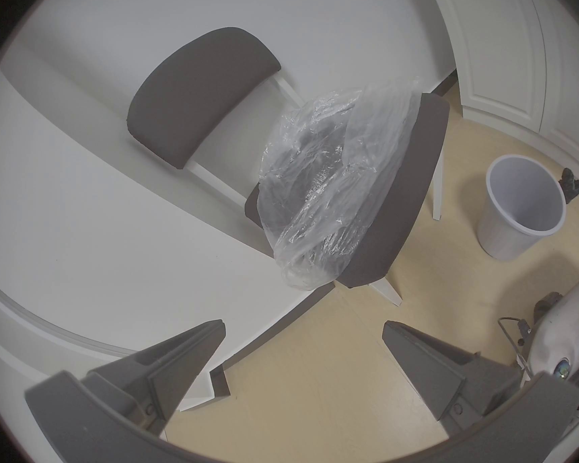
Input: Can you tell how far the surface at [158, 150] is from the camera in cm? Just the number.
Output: 30.1
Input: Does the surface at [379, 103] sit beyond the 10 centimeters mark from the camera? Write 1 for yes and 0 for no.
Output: 1
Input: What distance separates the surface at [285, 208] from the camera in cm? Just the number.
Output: 25.2
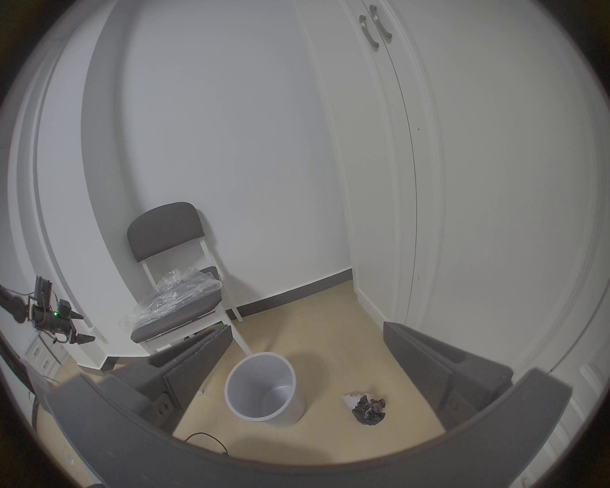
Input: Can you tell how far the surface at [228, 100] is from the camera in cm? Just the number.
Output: 59.6
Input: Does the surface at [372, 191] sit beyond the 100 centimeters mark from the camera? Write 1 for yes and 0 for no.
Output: 0
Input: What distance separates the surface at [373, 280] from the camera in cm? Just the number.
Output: 63.6
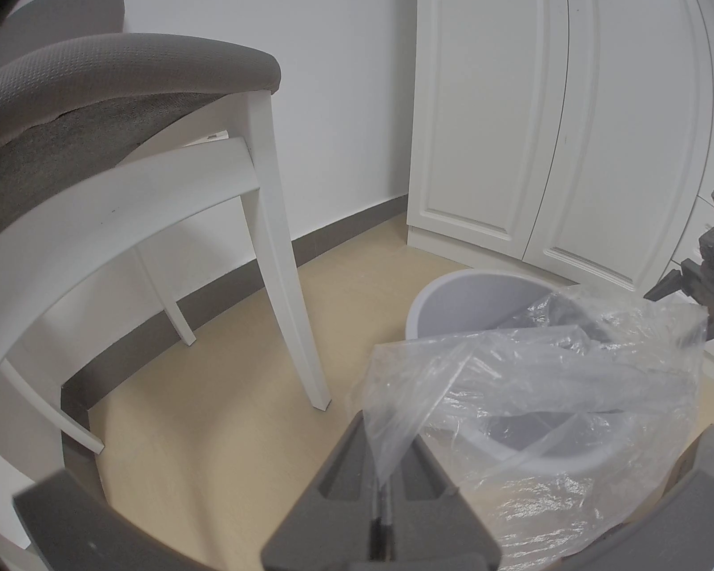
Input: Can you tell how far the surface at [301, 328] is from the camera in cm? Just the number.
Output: 25.2
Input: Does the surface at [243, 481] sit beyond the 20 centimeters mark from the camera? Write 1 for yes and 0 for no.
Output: 1
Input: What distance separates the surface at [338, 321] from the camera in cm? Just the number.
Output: 53.7
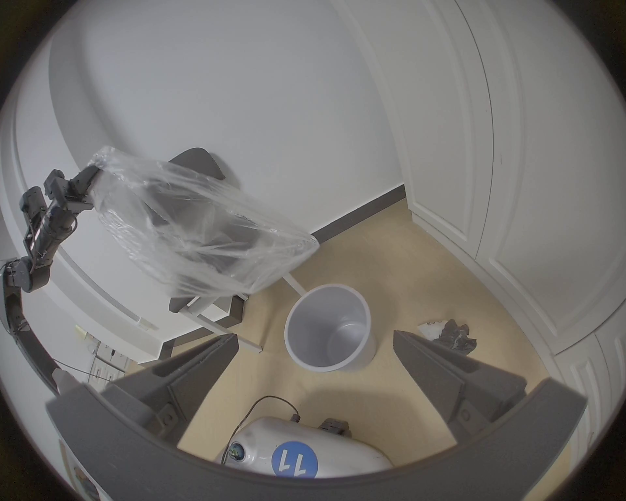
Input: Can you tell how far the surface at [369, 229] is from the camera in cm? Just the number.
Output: 90.4
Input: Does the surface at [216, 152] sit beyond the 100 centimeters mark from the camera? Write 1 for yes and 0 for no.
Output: 0
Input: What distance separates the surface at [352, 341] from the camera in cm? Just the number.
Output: 54.3
